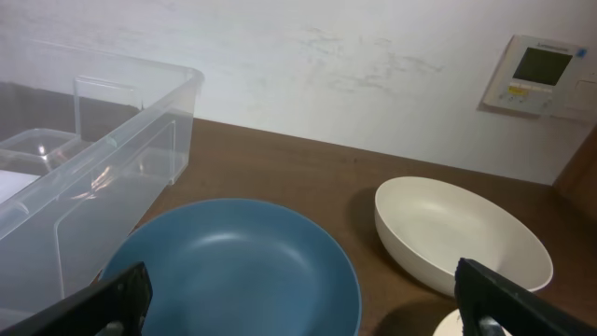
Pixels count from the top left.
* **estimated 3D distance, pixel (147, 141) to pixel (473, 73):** 55.7 cm
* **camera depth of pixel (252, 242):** 34.2 cm
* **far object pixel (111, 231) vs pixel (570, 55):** pixel (570, 55)
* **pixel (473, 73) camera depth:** 55.3 cm
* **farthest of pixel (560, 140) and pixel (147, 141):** pixel (560, 140)
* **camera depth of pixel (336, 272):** 28.2 cm
